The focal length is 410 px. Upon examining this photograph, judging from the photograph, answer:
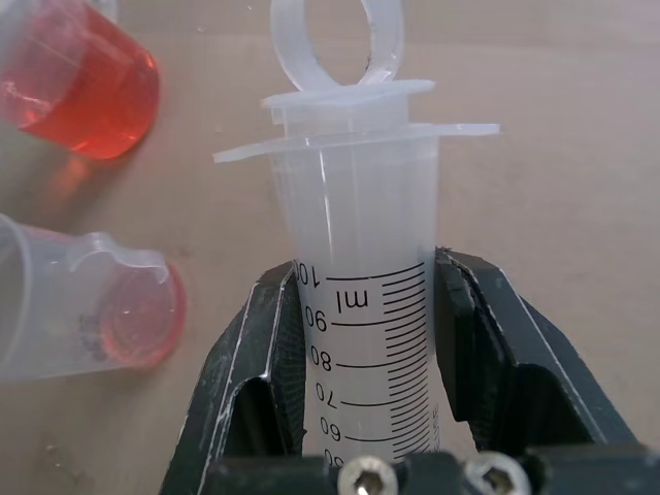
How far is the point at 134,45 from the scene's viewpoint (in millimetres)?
240

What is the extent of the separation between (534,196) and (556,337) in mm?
114

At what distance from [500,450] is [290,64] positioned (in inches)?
3.04

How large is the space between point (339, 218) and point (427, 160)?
0.02m

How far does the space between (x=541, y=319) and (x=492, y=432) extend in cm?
2.0

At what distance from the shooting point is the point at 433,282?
8.7cm

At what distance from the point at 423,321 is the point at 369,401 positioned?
0.068 ft

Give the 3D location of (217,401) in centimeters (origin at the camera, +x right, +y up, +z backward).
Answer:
(-1.6, -2.3, -5.9)

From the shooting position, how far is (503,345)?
6.2 cm

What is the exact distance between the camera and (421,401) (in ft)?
0.29

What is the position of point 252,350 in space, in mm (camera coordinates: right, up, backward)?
(-12, -17, -66)

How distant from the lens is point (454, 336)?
7.2cm

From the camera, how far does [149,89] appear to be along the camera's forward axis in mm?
246

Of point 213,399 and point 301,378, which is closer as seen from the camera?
point 213,399

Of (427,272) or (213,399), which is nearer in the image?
(213,399)

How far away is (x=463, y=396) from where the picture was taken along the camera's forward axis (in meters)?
0.07

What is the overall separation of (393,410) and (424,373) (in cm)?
1.0

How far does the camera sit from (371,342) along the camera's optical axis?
8.2 centimetres

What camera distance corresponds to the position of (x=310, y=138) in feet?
0.24

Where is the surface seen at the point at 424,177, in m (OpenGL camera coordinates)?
(0.019, 0.013, -0.078)
